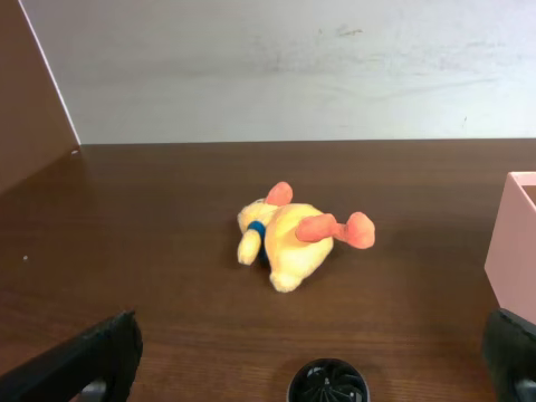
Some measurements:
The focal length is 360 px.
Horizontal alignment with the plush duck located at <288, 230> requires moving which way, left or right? left
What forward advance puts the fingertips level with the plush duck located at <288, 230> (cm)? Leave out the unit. 20.4
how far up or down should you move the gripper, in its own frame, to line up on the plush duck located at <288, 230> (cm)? down: 9.1
